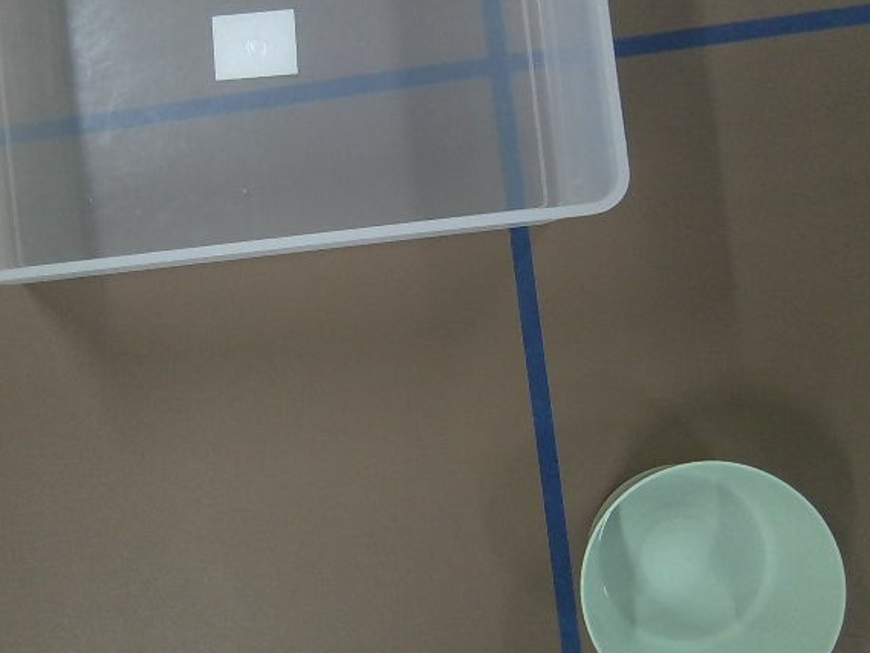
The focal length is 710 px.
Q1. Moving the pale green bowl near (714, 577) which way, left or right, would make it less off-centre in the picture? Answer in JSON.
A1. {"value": "left"}

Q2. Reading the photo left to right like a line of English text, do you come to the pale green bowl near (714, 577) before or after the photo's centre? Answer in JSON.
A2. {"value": "after"}

